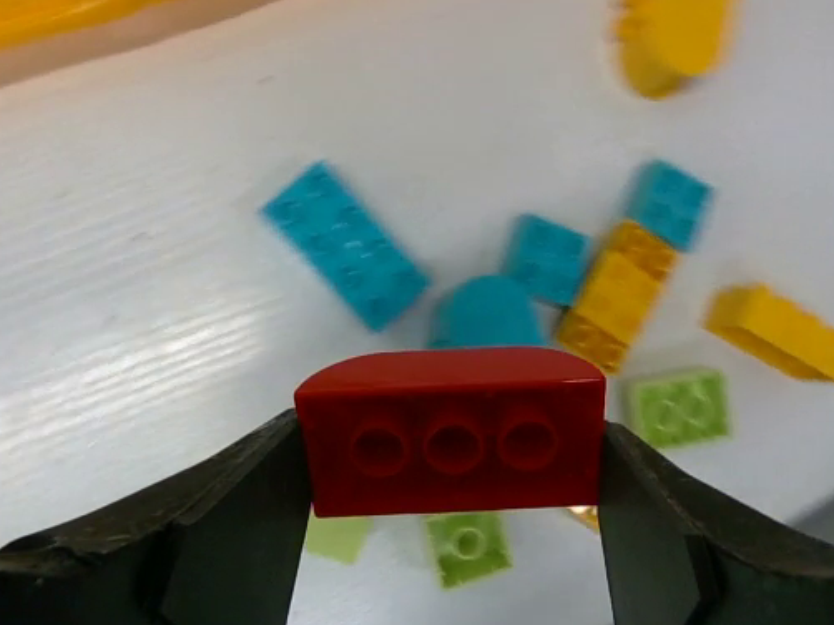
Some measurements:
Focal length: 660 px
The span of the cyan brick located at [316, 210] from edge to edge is 2.9 centimetres.
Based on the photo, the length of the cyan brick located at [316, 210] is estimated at 6.3 centimetres.
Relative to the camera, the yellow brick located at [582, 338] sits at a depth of 27.8 centimetres.
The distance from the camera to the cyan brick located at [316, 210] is 24.6 centimetres.
